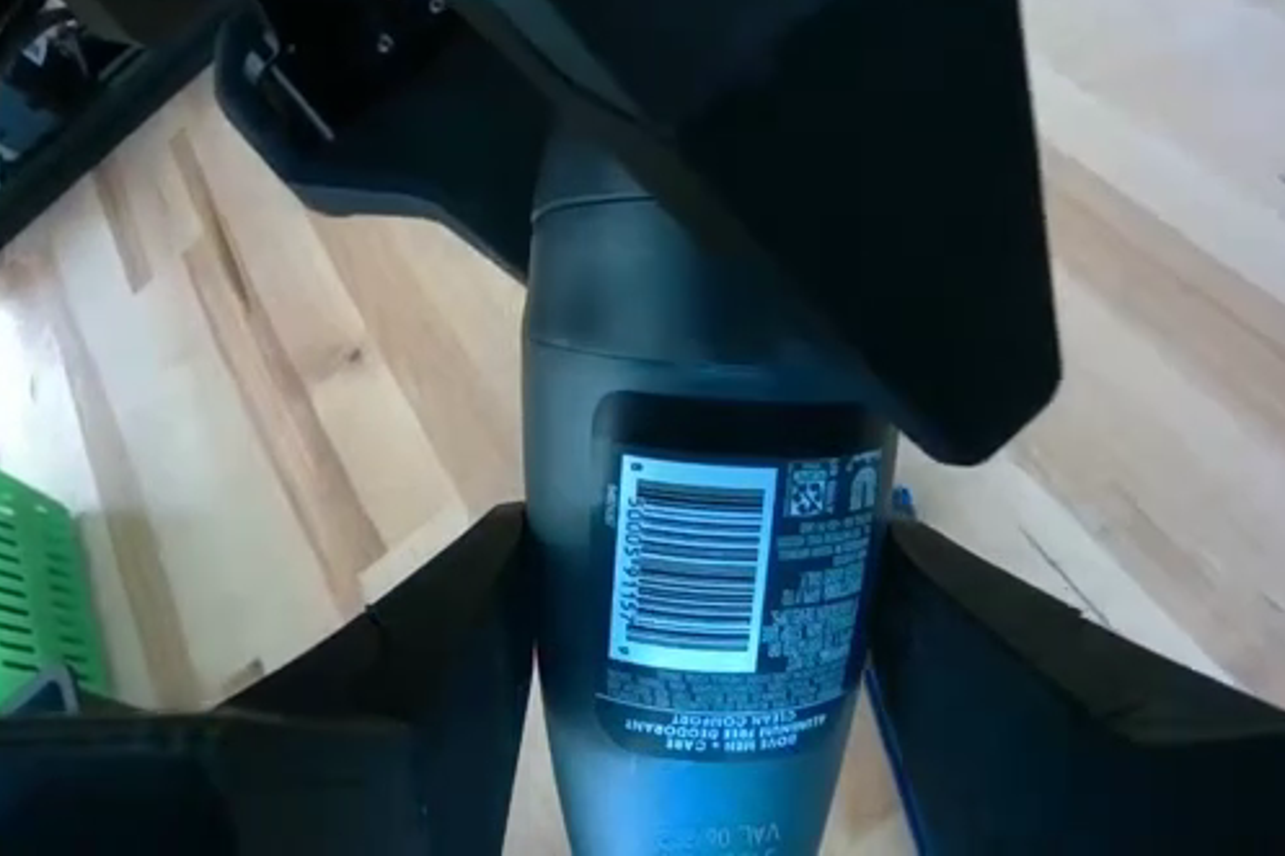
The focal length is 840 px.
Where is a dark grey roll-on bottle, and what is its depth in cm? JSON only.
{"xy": [707, 440], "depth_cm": 8.3}
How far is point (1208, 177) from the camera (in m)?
0.220
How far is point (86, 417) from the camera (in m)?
0.351
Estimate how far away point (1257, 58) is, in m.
0.225
